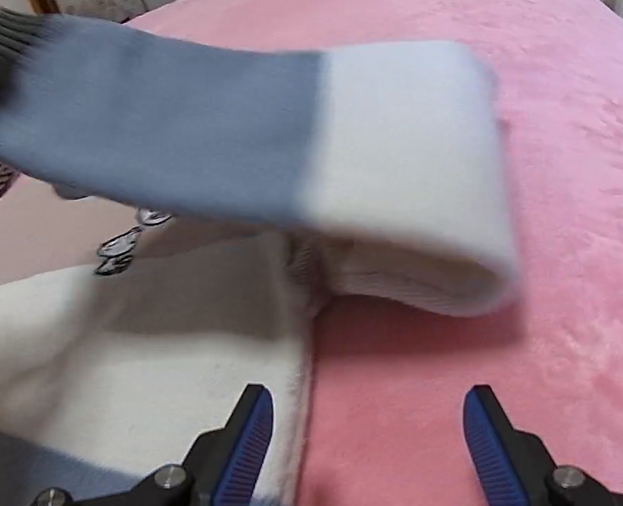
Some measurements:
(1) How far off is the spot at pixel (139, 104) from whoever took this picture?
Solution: around 0.172 m
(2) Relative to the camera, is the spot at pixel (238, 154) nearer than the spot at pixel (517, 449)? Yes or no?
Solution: no
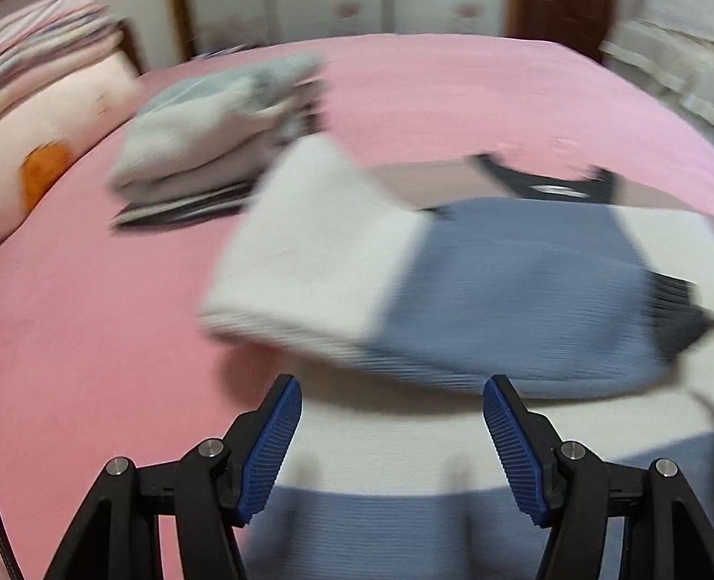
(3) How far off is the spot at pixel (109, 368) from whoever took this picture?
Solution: around 0.199 m
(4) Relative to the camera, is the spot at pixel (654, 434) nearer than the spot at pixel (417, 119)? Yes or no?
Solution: yes
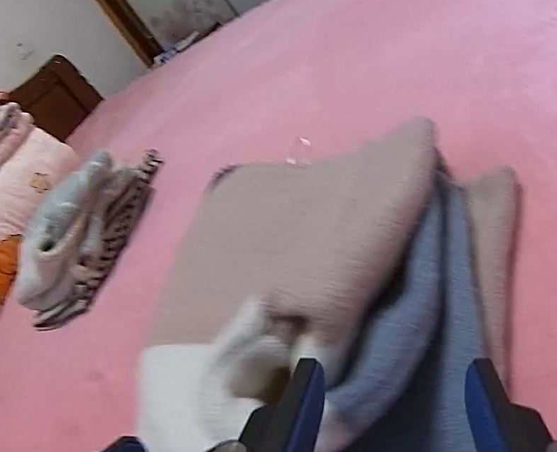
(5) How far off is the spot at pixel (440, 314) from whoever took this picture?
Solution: around 0.196 m
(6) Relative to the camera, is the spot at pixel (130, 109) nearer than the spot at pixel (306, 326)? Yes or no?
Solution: no
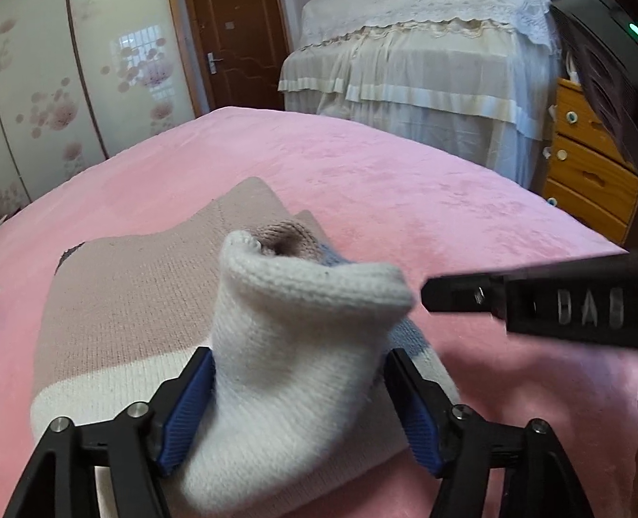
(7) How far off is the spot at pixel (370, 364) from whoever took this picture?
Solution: around 0.078 m
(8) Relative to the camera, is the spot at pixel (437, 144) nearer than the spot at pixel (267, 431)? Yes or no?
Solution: no
